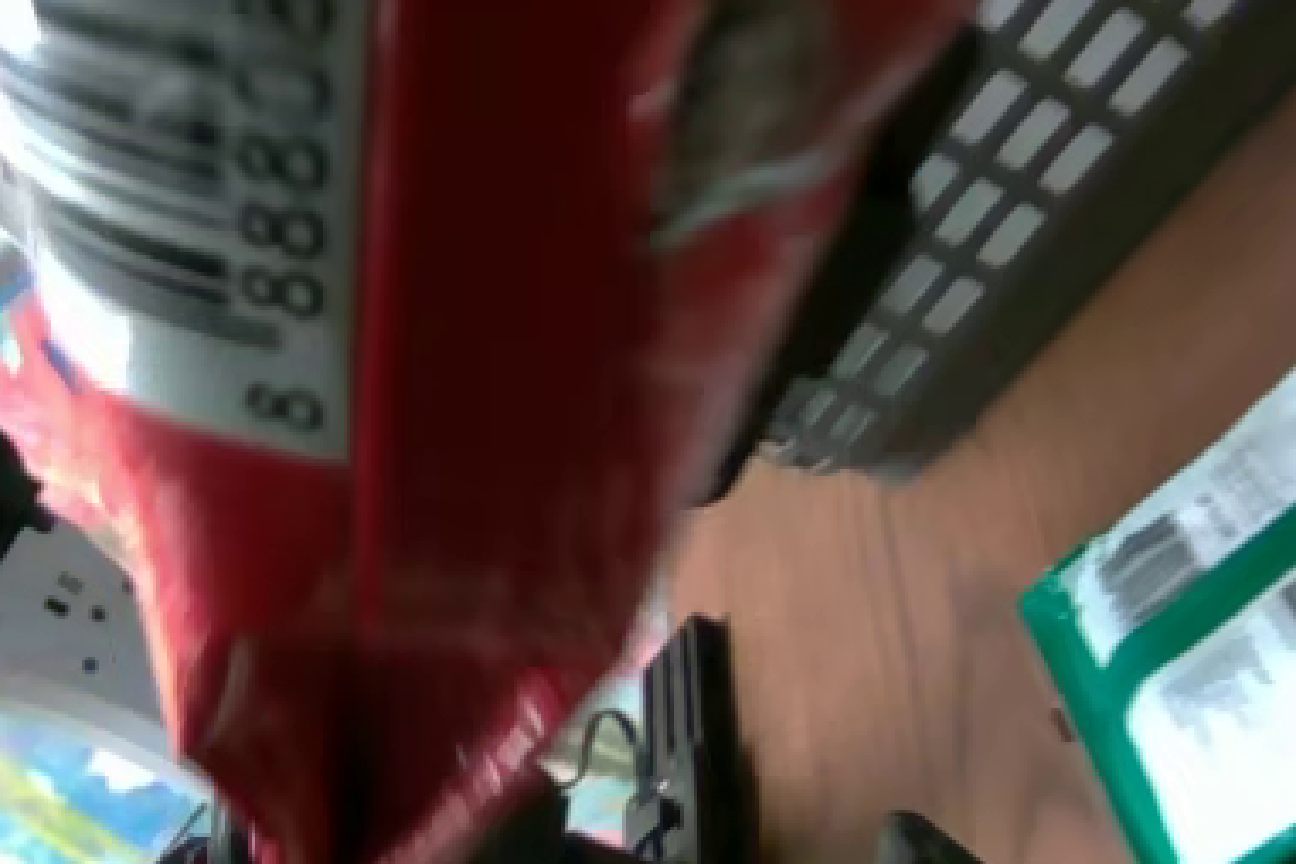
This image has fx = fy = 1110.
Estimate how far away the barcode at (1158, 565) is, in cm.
33.8
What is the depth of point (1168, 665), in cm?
33.0
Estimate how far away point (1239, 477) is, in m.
0.341
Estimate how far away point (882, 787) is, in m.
0.460
